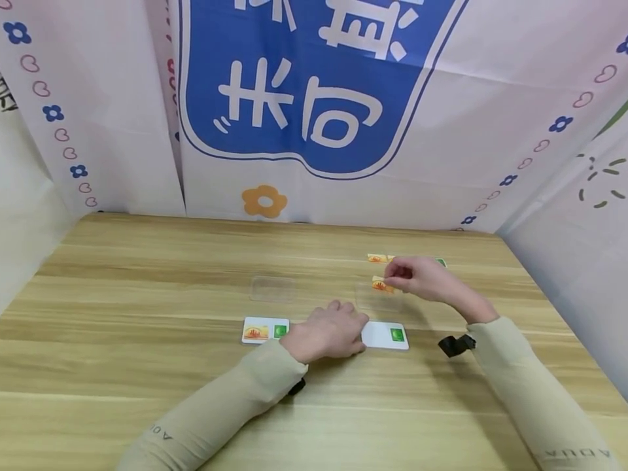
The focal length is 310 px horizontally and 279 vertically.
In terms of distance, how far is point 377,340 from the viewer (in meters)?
0.538

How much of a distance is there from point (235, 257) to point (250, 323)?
0.165 meters

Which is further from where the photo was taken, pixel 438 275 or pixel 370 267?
pixel 370 267

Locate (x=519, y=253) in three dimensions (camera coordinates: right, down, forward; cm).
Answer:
(49.2, 4.8, 81.2)

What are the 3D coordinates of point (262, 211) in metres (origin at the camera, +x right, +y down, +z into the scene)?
(-0.120, -0.063, 0.727)

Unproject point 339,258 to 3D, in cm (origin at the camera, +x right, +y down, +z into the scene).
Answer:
(5.5, 5.6, 70.3)

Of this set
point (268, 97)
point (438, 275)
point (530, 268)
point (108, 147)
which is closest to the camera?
point (438, 275)

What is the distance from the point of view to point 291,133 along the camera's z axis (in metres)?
0.587

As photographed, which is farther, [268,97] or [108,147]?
[108,147]

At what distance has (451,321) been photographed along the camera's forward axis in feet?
1.959

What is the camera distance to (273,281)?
1.987 feet

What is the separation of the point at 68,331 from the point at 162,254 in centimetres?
20.7

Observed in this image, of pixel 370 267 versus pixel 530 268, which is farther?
pixel 530 268

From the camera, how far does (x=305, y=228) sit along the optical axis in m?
0.745

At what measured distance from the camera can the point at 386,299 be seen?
616 mm

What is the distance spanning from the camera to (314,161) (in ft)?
2.045

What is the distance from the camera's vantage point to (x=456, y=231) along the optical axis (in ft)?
2.731

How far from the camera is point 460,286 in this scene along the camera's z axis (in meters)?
0.455

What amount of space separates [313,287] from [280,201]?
233 mm

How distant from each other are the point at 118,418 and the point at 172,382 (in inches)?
3.03

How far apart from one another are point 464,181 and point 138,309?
692 millimetres

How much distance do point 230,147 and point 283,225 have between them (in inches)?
9.00

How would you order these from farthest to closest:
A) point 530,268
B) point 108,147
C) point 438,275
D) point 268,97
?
point 530,268 → point 108,147 → point 268,97 → point 438,275
